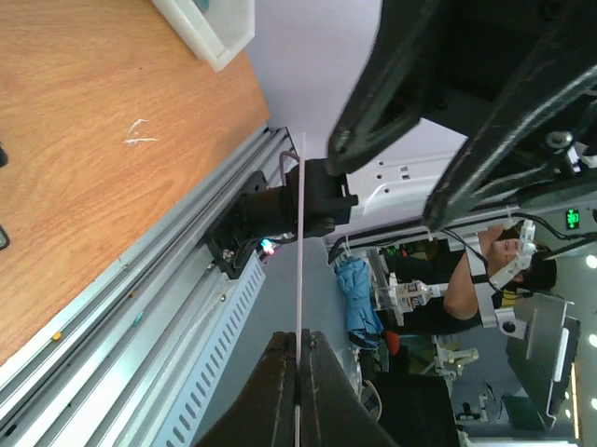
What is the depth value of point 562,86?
About 0.09 m from the camera.
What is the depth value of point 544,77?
About 0.09 m from the camera.
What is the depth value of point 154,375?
About 0.30 m from the camera.
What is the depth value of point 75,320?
About 0.25 m from the camera.
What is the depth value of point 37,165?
About 0.24 m from the camera.
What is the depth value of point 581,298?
About 3.40 m from the camera.
